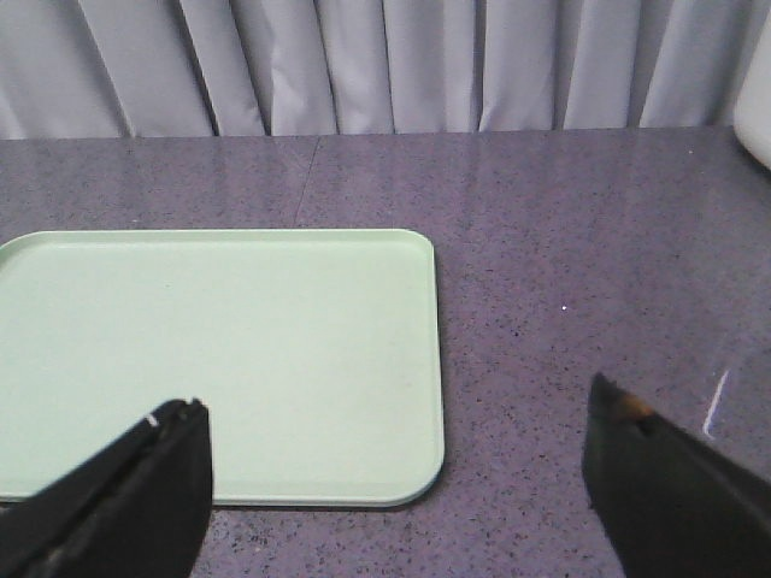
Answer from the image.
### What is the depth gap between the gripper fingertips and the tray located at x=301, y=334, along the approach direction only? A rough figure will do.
289 mm ahead.

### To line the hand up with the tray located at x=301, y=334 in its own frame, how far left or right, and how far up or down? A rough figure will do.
Move 63 mm to the left and 120 mm down.

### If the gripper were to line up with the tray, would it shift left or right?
Left, I think.

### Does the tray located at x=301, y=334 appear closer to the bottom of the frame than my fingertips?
No.

